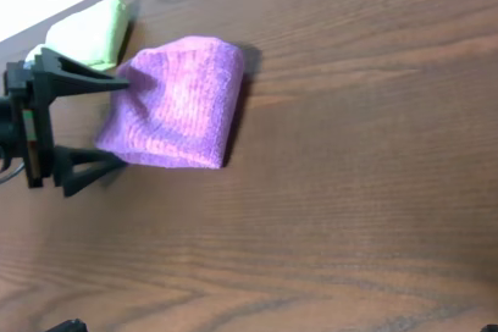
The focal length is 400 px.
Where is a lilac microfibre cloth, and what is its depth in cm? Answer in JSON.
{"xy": [166, 127], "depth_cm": 37.0}
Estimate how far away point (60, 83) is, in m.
0.33
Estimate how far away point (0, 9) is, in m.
0.81
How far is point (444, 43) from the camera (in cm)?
30.5
